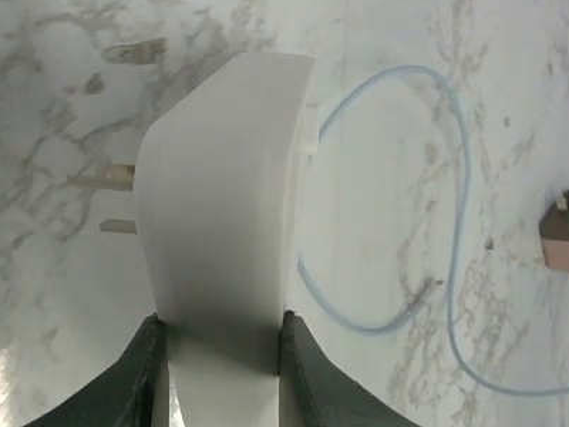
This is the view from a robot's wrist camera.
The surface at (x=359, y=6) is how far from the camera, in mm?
285 millimetres
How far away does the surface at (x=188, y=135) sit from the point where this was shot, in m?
0.111 metres
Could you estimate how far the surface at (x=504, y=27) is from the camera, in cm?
39.0 centimetres
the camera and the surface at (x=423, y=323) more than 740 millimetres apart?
no
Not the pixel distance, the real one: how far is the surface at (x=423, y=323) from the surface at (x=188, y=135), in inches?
10.4 inches
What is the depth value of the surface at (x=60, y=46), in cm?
18.0 centimetres
